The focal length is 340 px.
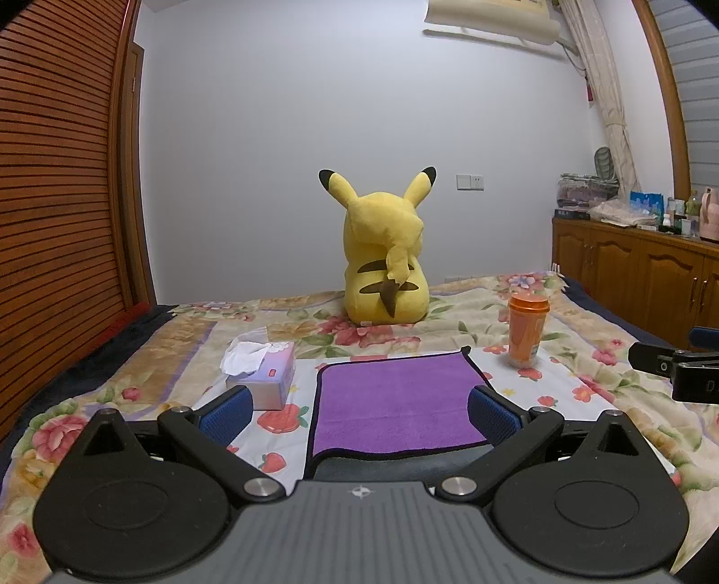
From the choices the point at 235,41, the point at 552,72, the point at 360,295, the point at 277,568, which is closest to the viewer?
the point at 277,568

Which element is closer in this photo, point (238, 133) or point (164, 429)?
point (164, 429)

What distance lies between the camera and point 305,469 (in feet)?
1.230

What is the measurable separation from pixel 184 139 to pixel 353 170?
1036 mm

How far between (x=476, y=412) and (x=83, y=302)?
915mm

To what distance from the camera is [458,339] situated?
0.777m

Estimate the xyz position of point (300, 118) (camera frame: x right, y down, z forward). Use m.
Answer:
(-0.347, -1.066, 1.614)

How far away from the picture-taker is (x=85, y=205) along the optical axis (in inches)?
24.50

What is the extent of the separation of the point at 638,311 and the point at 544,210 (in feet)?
3.073

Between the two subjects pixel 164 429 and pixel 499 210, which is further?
pixel 499 210

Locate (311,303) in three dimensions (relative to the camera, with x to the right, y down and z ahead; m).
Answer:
(-0.171, -0.023, 1.095)

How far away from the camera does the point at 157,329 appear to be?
0.809 metres

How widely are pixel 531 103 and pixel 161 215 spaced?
241.0 centimetres

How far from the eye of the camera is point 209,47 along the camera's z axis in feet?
4.563

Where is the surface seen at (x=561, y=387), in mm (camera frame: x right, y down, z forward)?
(351, 136, 507)

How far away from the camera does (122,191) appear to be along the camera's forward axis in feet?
2.524

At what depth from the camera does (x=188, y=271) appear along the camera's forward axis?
5.968 feet

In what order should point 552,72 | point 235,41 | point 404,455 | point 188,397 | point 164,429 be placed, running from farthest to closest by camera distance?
point 552,72
point 235,41
point 188,397
point 404,455
point 164,429

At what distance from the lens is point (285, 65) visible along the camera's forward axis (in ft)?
4.910

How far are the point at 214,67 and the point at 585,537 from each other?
7.365 ft

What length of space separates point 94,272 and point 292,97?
1445 mm

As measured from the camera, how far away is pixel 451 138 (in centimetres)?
170.8

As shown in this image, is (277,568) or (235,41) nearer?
(277,568)
